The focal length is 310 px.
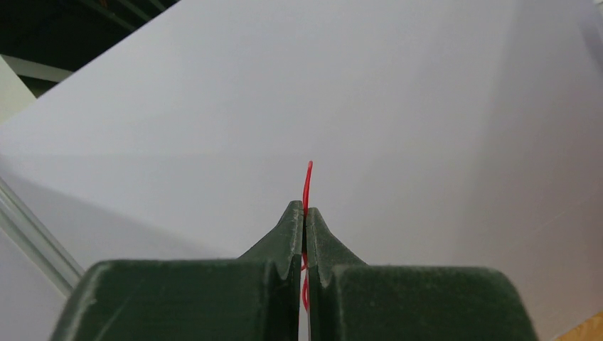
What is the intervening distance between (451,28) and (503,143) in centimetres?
22.8

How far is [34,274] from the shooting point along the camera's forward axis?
518 mm

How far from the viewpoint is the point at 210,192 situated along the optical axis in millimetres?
539

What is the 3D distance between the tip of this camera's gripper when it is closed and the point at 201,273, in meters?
0.12

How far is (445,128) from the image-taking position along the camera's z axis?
548 millimetres

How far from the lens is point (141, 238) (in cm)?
54.4

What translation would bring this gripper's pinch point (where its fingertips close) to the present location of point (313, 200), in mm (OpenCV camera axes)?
(12, 30, 405)

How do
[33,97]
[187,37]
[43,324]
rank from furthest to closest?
1. [33,97]
2. [43,324]
3. [187,37]

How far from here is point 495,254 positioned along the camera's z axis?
1.941ft

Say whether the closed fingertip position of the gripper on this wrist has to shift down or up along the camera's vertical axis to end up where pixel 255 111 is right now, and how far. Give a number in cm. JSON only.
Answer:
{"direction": "up", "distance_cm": 12.5}

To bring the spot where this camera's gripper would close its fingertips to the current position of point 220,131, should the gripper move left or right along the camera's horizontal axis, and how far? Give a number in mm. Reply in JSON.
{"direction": "left", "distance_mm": 146}

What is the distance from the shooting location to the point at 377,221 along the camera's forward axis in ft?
1.86

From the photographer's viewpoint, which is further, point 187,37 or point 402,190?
point 402,190

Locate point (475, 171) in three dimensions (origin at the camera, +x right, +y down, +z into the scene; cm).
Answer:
(31.1, -0.4, 56.4)

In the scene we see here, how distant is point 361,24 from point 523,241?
512 mm

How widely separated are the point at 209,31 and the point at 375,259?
493 millimetres

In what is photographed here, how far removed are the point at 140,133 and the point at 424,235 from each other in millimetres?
539

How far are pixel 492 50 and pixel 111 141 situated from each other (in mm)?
673

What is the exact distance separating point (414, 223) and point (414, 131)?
0.17 meters

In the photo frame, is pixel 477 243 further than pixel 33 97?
No

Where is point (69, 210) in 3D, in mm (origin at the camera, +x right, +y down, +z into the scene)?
(-413, 64, 527)

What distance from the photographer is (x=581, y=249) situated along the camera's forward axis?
1.967ft

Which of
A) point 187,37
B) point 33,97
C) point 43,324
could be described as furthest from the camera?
point 33,97

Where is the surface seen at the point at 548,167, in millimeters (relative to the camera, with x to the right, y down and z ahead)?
(454, -12, 570)

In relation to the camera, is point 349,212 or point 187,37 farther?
point 349,212

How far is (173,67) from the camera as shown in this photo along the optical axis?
0.50 metres

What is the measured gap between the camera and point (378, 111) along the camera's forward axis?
536 millimetres
